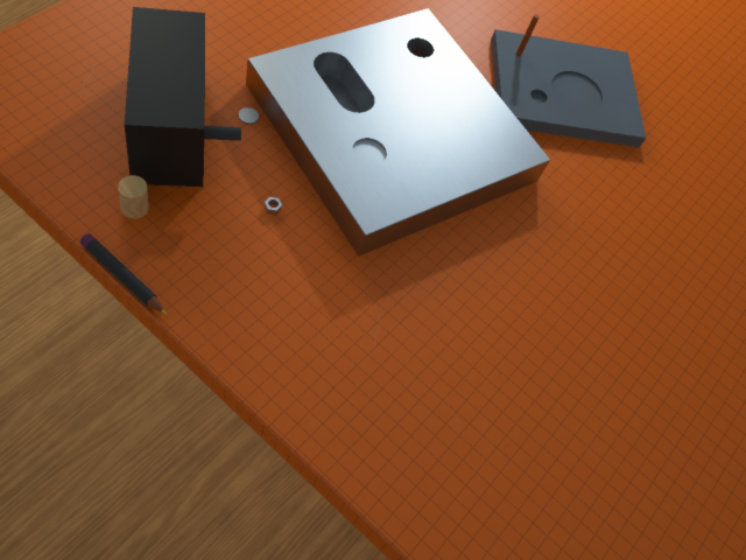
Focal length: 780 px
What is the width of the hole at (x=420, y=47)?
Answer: 2.8 cm
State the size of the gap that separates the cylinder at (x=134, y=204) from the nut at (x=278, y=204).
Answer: 9.4 cm
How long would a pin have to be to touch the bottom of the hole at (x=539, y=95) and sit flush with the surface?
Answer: 0.6 cm
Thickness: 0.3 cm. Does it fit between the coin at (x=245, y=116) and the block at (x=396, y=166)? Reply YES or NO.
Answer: YES
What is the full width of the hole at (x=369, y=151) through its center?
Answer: 3.0 cm
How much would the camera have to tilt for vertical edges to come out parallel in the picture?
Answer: 57°
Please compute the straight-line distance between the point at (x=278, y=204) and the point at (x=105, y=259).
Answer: 14.8 cm
